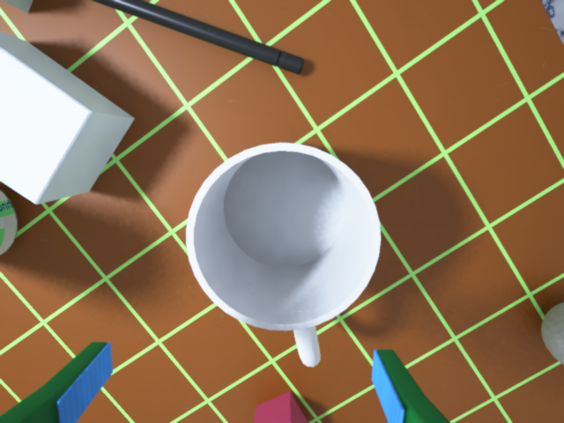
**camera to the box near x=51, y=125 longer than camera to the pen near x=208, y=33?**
no

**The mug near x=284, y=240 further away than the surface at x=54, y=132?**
yes

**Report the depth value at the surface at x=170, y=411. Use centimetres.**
Roughly 24.9 centimetres.

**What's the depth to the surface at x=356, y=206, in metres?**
0.174 metres.

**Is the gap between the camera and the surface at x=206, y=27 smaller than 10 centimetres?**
no

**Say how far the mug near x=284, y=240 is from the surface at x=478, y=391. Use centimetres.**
Estimated: 17.5 centimetres.

